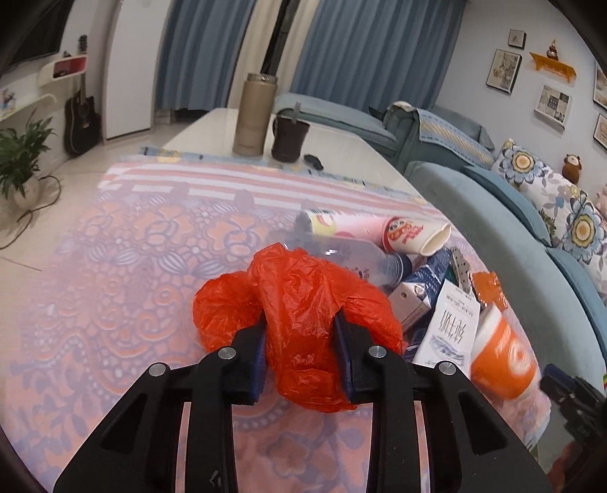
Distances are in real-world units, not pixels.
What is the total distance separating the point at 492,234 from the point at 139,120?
94.38 inches

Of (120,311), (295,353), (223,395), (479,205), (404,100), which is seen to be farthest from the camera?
(404,100)

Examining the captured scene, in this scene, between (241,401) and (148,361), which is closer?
(241,401)

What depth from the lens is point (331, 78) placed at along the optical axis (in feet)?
5.62

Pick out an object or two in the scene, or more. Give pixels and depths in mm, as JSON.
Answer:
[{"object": "tall tan thermos", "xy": [254, 113], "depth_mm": 396}, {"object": "red plastic bag", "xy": [295, 304], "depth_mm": 106}, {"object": "dark mug", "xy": [289, 137], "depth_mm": 457}, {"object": "table", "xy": [114, 235], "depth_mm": 209}]

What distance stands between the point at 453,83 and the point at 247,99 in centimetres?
245.0

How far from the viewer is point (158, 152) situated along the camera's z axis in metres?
0.39

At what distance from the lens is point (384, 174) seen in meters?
0.63

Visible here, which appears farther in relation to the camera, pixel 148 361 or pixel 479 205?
pixel 479 205

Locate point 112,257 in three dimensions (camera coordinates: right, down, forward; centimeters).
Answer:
(-20.3, 0.7, 18.7)

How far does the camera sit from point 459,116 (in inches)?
56.98

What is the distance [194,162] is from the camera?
38.5 centimetres

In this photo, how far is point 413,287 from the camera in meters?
0.19

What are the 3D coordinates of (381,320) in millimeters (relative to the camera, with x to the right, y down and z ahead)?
(37, 32, 103)

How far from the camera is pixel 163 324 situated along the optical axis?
16.1 centimetres

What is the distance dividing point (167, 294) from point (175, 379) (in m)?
0.14

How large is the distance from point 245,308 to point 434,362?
138mm

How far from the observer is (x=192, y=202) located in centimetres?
29.3
